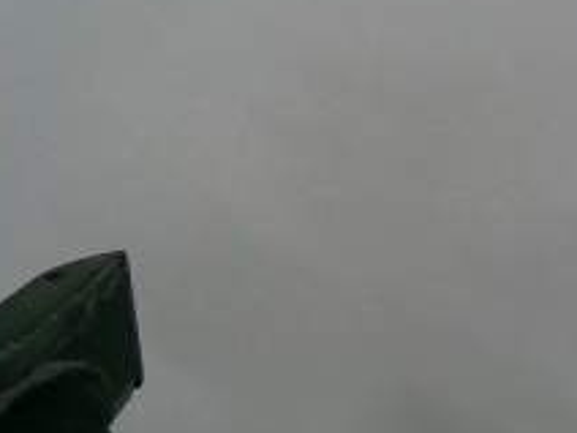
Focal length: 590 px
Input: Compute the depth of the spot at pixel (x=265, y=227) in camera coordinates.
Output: 0.180 m.
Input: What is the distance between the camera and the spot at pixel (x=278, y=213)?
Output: 0.182 m.
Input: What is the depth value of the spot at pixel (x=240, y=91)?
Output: 0.205 m.
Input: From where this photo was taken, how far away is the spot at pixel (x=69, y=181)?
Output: 0.196 m.
